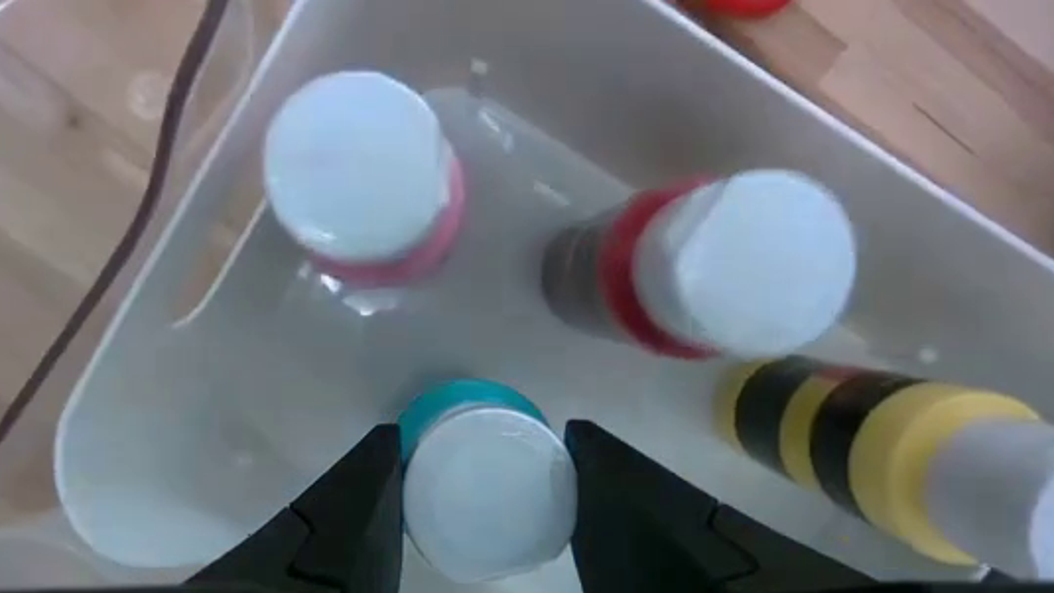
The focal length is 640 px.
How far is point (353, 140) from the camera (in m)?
0.088
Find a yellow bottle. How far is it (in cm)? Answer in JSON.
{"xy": [913, 452], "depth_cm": 11.7}
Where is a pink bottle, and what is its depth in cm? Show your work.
Location: (361, 168)
Opposite edges: (280, 221), (445, 139)
Size in pixels = √((445 − 280)² + (221 − 139)²) = 184 px
True size ≈ 2.6 cm
Distance from the camera = focal length × true size / size in pixels = 640 × 2.6 / 184 = 9.0 cm
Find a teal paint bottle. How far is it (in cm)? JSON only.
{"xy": [491, 483], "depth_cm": 9.6}
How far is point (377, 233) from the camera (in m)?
0.090
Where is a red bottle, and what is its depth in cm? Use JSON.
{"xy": [716, 257], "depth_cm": 9.1}
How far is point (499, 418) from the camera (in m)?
0.097
